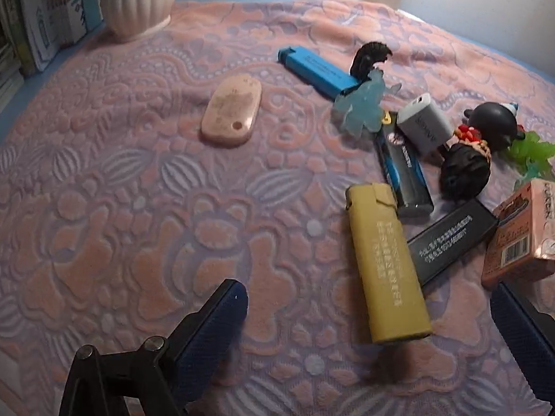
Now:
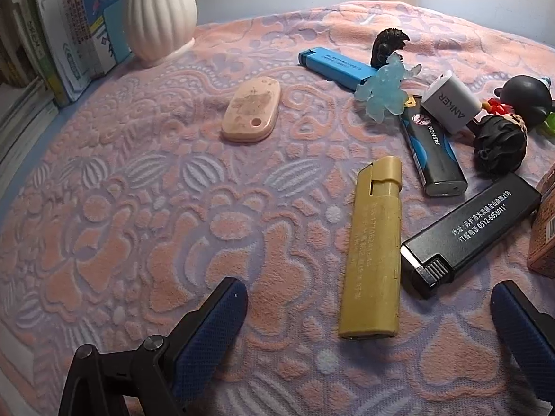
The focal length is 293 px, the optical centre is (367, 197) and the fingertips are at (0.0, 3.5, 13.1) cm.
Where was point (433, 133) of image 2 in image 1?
[406, 154]
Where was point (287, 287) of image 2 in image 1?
[275, 296]
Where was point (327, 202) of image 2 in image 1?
[308, 215]
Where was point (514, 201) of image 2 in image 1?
[474, 226]
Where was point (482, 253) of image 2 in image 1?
[444, 271]
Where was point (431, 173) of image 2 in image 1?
[403, 195]
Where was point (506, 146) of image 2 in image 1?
[473, 175]
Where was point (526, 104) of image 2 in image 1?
[493, 131]
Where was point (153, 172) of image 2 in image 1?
[130, 169]
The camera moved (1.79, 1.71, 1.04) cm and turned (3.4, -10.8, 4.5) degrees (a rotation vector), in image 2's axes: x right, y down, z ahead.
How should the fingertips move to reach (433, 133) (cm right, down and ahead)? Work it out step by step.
Match in image 1: (406, 154)
Lens distortion: too large to triangulate
Estimated depth: about 16.0 cm
Right of the camera: about 3.7 cm
Down from the camera: about -3.7 cm
From the fingertips = (right, down, depth) - fingertips = (3.7, -3.7, 16.0) - (0.0, 3.5, 13.1) = (3.7, -7.2, 2.9) cm
Between the fingers? no
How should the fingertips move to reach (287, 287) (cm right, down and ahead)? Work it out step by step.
Match in image 1: (275, 296)
Lens distortion: small
Without the rotation = (275, 296) rotated by (-3.4, 10.8, -4.5) degrees = (340, 316)
Shift in x = 340 - 287 = 53 px
Pixels from centre = 340 - 367 = -27 px
Depth = (focal length * move right - pixels from centre * move ahead) / shift = (293 * 1.79 - (-27) * 1.04) / 53 = (524.47 - (-28.08)) / 53 = 552.55 / 53 = 10.4 cm
Right of the camera: about -3.0 cm
Down from the camera: about 3.4 cm
From the fingertips = (right, down, depth) - fingertips = (-3.0, 3.4, 10.4) - (0.0, 3.5, 13.1) = (-3.0, -0.1, -2.7) cm
Between the fingers? maybe
